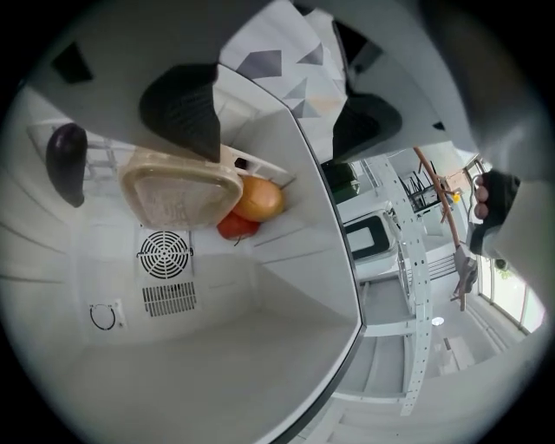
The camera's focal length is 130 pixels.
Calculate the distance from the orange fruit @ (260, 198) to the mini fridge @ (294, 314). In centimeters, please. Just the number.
19.3

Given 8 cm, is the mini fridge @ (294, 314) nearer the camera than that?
No

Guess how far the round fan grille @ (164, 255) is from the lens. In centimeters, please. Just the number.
17.1

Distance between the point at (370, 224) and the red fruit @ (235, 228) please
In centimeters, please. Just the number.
50.2

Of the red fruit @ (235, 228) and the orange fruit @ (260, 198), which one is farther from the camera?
red fruit

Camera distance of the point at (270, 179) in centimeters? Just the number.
20.1

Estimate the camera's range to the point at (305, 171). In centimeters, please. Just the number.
19.9

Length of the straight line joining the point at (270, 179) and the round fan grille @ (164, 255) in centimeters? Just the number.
21.5

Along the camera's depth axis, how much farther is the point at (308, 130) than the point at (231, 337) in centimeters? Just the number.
20.1

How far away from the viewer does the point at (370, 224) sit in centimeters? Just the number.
45.7

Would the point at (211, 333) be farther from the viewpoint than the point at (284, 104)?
No

